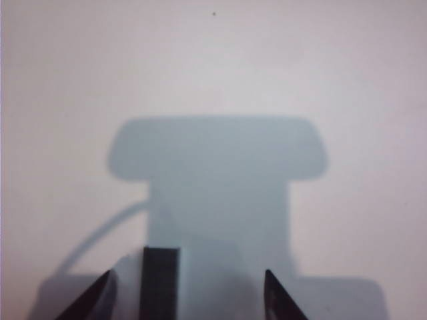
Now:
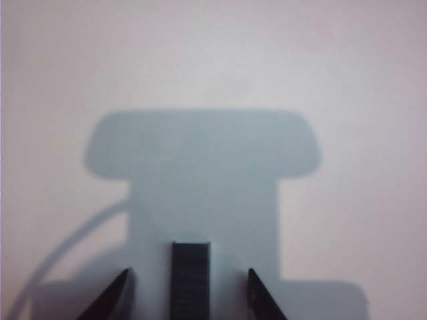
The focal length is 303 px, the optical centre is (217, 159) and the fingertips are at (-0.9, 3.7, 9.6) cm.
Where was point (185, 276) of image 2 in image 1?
[155, 278]
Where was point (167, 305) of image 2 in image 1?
[138, 305]
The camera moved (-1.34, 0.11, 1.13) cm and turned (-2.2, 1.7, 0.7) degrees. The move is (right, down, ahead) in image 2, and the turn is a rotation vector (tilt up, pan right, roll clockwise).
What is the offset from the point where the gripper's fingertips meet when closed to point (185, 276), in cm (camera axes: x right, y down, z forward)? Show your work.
Match in image 1: (155, 278)
Lens distortion: small
Corrected for the turn = (155, 278) rotated by (2.2, -1.7, -0.7) degrees = (148, 266)
Shift in x = 148 − 185 = -37 px
Pixels from centre = 148 − 217 = -69 px
Depth = (focal length × move right − pixels from centre × move ahead) / shift = (303 × (-1.34) − (-69) × 1.13) / (-37) = (-406.02 − (-77.97)) / (-37) = -328.05 / (-37) = 8.9 cm
Right of the camera = (x − centre x) × depth / focal length = (185 − 217) × 8.9 / 303 = -0.9 cm
Down from the camera = (y − centre y) × depth / focal length = (276 − 159) × 8.9 / 303 = 3.4 cm
From the fingertips = (right, down, depth) − fingertips = (-0.9, 3.4, 8.9) − (-0.9, 3.7, 9.6) = (0.0, -0.3, -0.7) cm
If I closed now, would that point be between the fingertips? yes
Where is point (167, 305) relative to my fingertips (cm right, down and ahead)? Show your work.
Match in image 1: (138, 305)
Lens distortion: small
Corrected for the turn = (138, 305) rotated by (2.2, -1.7, -0.7) degrees = (132, 293)
Shift in x = 132 − 167 = -35 px
Pixels from centre = 132 − 217 = -85 px
Depth = (focal length × move right − pixels from centre × move ahead) / shift = (303 × (-1.34) − (-85) × 1.13) / (-35) = (-406.02 − (-96.05)) / (-35) = -309.97 / (-35) = 8.9 cm
Right of the camera = (x − centre x) × depth / focal length = (167 − 217) × 8.9 / 303 = -1.5 cm
Down from the camera = (y − centre y) × depth / focal length = (305 − 159) × 8.9 / 303 = 4.3 cm
From the fingertips = (right, down, depth) − fingertips = (-1.5, 4.3, 8.9) − (-0.9, 3.7, 9.6) = (-0.6, 0.6, -0.7) cm
If I closed now, would that point be between the fingertips? yes
